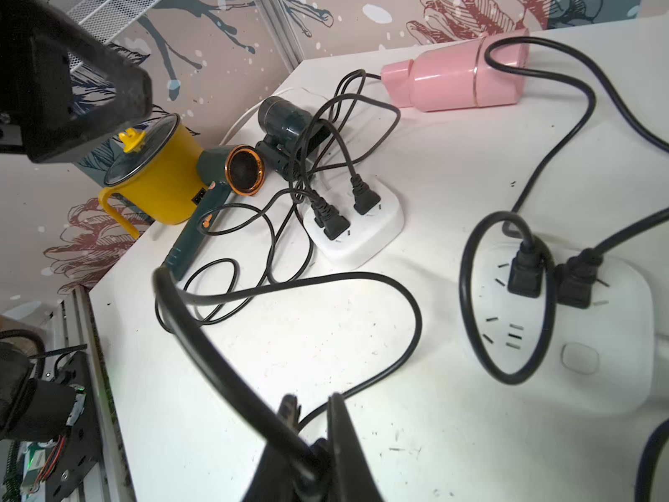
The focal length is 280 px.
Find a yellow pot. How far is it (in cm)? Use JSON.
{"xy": [151, 175], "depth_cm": 46.0}
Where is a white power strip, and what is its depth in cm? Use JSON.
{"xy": [374, 229], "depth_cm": 28.6}
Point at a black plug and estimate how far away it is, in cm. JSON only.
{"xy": [575, 274], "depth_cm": 16.8}
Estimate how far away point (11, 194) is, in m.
0.505
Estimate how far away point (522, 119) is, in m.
0.311
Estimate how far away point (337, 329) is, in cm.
28.0
